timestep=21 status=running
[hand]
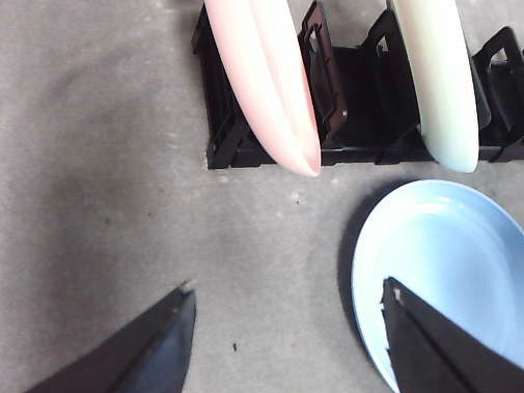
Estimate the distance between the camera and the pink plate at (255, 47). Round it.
about 9 inches
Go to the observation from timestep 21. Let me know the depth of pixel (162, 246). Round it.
about 13 inches
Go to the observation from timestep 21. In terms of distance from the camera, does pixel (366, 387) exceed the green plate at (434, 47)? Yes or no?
yes
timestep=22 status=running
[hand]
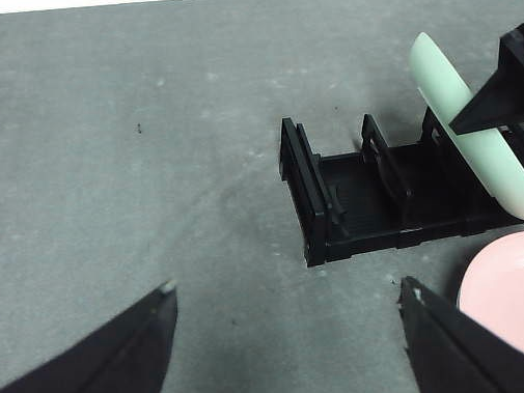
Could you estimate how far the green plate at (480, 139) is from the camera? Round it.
about 13 inches
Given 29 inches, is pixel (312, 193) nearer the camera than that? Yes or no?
yes
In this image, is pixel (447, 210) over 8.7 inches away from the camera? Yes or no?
yes
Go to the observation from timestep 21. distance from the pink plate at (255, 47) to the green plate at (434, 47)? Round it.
about 5 inches
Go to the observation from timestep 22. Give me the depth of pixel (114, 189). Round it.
about 19 inches
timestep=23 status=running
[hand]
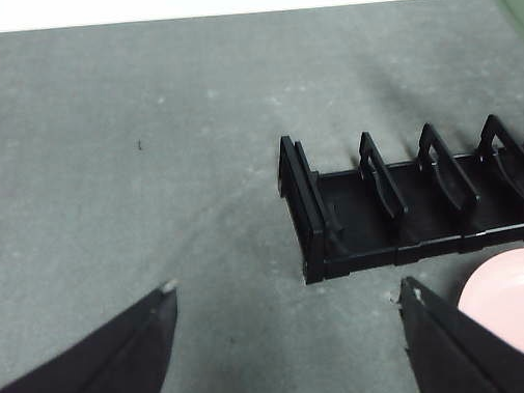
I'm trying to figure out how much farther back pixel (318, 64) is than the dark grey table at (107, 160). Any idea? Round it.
about 5 inches
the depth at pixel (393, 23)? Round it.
about 29 inches
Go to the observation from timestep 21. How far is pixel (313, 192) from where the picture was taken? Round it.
about 16 inches
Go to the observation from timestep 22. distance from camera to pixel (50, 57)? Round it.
about 25 inches
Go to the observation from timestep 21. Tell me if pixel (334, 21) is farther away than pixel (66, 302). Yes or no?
yes
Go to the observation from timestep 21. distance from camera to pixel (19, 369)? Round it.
about 11 inches
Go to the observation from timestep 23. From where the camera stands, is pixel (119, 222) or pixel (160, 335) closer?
pixel (160, 335)
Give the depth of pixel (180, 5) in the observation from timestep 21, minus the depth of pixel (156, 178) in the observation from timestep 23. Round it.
-4 inches
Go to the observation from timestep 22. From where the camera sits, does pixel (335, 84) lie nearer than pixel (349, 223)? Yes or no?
no
